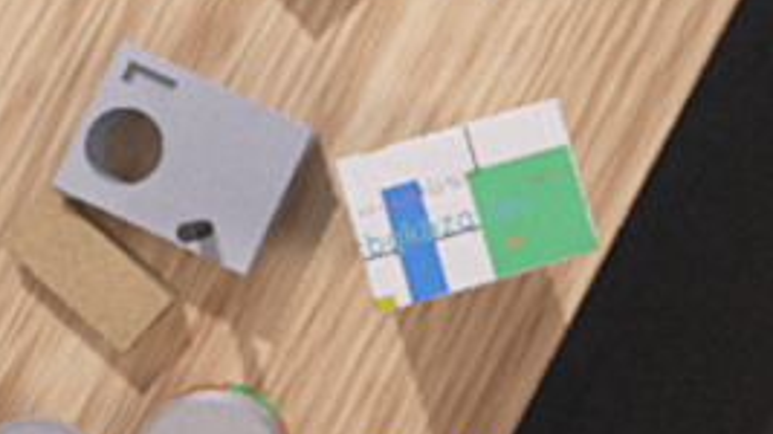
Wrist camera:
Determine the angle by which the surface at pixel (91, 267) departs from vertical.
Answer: 90 degrees
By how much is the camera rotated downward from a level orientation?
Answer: 88 degrees
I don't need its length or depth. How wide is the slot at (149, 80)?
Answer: 0.5 inches
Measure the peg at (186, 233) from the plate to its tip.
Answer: 2.1 inches
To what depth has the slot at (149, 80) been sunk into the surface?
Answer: 0.3 inches
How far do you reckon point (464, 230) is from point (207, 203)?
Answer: 8.5 inches
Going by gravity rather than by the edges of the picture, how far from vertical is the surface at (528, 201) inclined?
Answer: 90 degrees
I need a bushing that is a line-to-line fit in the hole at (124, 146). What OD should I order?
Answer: 1.7 inches
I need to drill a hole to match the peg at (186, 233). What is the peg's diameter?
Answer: 0.4 inches
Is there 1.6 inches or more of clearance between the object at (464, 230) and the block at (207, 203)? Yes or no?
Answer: No
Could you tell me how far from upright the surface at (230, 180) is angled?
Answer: 90 degrees
